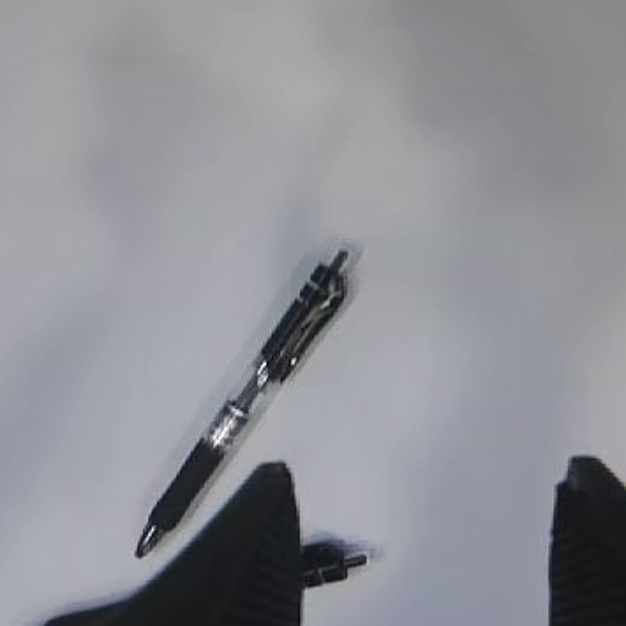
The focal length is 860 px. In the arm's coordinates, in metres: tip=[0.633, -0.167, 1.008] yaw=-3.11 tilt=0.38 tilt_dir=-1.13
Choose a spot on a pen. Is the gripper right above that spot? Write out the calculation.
Pen: at (321, 297)
Where the gripper would land: (496, 327)
Gap right in the image ≈ -0.067 m
Gap up in the image ≈ 0.011 m
Image right, in the arm's axes = (cos(yaw), sin(yaw)) = (cos(-3.11), sin(-3.11)) = (-1.000, -0.032)
Image up, in the arm's axes = (-sin(yaw), cos(yaw)) = (0.032, -1.000)
Move = gap right × image right + gap up × image up = -0.067 × (-1.000, -0.032) + 0.011 × (0.032, -1.000) = (0.067, -0.009) m
New position = tip + move = (0.633, -0.167) + (0.067, -0.009) = (0.700, -0.176) m
Distance to move = √(0.067² + (-0.009)²) = 0.068 m
Lined up (within 0.02 m)? 0.068 ≥ 0.02, so no
